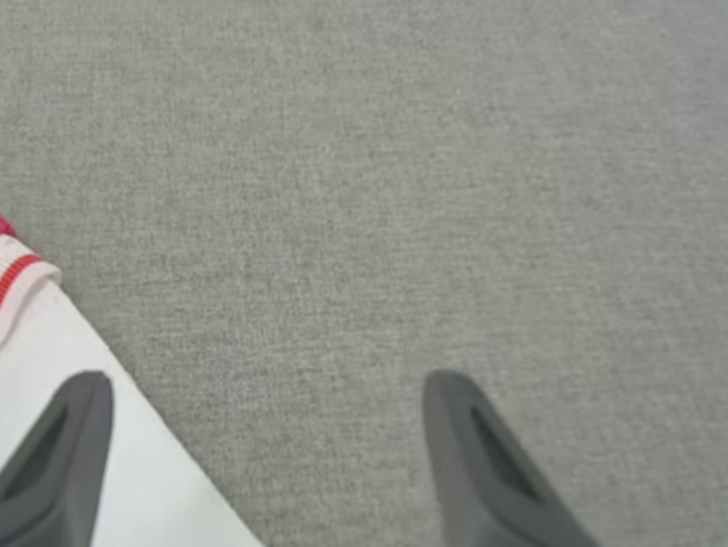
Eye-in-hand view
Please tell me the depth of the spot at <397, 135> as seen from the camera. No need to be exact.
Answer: about 24cm
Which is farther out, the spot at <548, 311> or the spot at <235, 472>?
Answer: the spot at <548, 311>
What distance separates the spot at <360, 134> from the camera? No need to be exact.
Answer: about 23cm
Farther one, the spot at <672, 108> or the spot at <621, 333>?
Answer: the spot at <672, 108>
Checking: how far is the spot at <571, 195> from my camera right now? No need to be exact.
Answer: about 23cm
